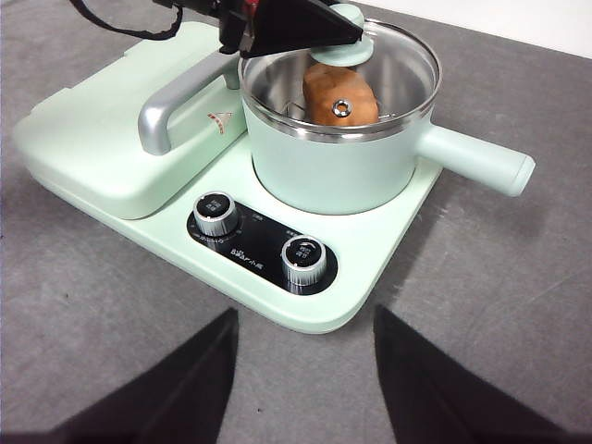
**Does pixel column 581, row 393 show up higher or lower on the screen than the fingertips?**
lower

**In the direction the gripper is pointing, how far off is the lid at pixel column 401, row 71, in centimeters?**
approx. 27.4 cm

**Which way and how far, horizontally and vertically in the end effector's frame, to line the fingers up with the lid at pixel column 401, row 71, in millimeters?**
right: 83 mm, up: 62 mm

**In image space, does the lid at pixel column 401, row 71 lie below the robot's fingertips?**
no

